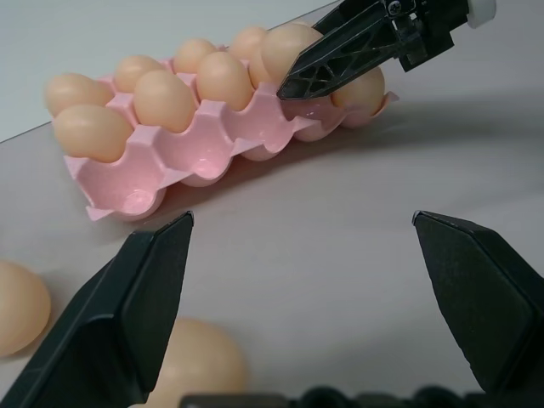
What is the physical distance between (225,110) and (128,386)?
0.618 ft

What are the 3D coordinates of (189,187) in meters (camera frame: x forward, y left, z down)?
(0.223, 0.054, -0.012)

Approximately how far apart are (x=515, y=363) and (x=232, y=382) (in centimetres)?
9.6

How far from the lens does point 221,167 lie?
21.0 cm

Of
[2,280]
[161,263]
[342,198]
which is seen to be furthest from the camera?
[342,198]

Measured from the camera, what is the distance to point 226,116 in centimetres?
22.4

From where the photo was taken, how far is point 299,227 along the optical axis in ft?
0.66

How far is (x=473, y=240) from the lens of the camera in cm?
7.6

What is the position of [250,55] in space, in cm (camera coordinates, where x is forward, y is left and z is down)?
(26.2, 1.7, -11.8)

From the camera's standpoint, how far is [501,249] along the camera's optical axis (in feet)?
0.24

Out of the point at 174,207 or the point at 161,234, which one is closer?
the point at 161,234

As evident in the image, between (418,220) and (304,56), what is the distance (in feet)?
0.46

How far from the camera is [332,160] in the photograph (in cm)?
23.9

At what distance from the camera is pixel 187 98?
8.80 inches

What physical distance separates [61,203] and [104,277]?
7.04 inches

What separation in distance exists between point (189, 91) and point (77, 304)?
19.6 cm

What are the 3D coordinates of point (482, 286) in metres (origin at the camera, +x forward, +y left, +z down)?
(0.072, -0.046, 0.018)

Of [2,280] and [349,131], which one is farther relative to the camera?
[349,131]

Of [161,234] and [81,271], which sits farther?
[81,271]

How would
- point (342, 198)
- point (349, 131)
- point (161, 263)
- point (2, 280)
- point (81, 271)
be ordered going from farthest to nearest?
1. point (349, 131)
2. point (342, 198)
3. point (81, 271)
4. point (2, 280)
5. point (161, 263)

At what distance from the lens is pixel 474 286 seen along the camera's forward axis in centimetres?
7.5

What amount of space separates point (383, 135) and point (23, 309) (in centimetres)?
24.6

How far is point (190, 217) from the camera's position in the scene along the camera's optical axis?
98 mm
